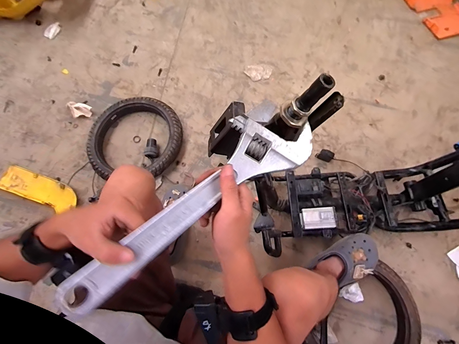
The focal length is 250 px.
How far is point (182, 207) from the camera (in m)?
0.293
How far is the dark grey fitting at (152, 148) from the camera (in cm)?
96.3
